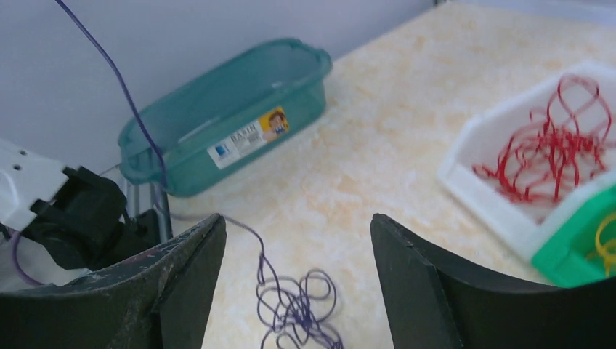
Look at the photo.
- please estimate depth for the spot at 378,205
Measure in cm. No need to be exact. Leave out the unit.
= 37
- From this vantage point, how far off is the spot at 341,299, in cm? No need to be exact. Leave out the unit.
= 31
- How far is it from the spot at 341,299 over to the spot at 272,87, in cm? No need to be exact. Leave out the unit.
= 47
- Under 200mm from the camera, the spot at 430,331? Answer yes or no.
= Yes.
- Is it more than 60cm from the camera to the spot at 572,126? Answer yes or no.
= No.
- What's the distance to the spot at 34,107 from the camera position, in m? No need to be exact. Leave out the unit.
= 0.53
